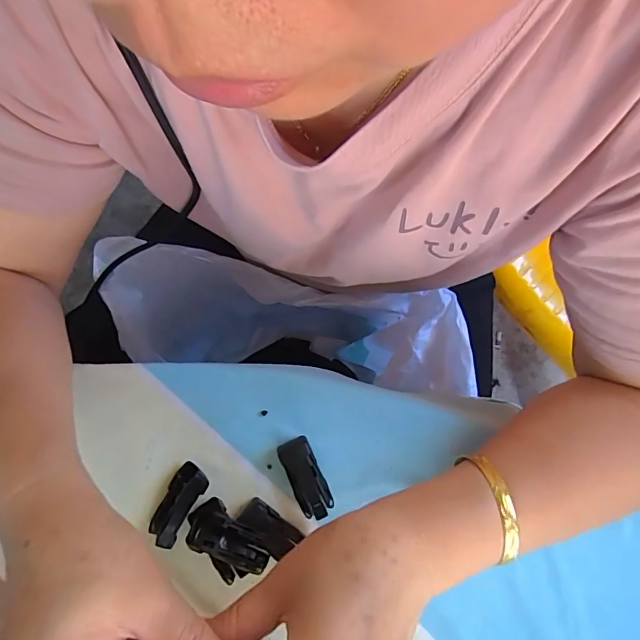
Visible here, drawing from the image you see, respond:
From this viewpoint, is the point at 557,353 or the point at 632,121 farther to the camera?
the point at 557,353

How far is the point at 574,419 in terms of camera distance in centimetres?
25.3

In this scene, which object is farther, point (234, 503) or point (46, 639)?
point (234, 503)

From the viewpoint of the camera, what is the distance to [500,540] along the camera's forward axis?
220mm

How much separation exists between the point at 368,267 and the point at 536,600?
0.229 metres

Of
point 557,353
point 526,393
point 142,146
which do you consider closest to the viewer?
point 142,146

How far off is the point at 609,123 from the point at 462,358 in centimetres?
27.9

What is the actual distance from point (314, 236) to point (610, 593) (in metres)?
0.283

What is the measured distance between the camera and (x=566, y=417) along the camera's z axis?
0.255 meters

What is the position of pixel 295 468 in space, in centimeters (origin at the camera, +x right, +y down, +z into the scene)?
(-1.5, 9.2, 28.0)

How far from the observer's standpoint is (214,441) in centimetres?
29.3

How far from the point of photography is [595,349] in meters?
0.260

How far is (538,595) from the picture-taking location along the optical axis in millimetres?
271

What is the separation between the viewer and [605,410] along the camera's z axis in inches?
9.92

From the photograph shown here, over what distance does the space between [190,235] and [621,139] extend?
52.8 centimetres

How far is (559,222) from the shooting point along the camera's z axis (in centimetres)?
22.7

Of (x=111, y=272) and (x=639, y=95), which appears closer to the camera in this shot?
(x=639, y=95)

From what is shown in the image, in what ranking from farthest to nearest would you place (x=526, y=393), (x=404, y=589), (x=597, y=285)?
(x=526, y=393) → (x=597, y=285) → (x=404, y=589)

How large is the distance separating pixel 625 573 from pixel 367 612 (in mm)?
196

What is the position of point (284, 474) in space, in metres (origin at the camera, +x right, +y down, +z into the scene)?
(-0.022, 0.097, 0.284)

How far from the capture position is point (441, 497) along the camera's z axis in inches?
8.92

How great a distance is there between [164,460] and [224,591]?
85 millimetres

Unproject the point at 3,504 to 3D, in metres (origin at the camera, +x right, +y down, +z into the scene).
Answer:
(-0.139, 0.081, 0.198)
